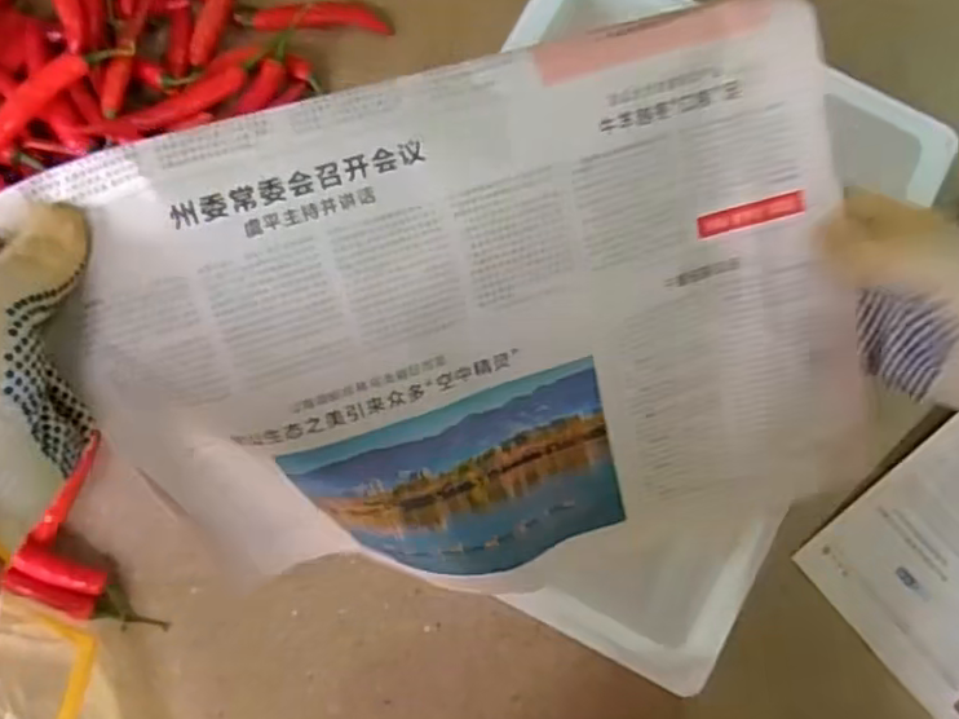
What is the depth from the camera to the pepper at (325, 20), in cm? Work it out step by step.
Edges: (238, 14), (388, 18)
Physical size across the view ≈ 12.1 cm
Size in pixels = √((388 - 238)² + (18 - 14)²) = 150 px
Focal length ≈ 810 px
Depth = focal length × physical size / size in pixels = 810 × 12.1 / 150 = 65.3 cm
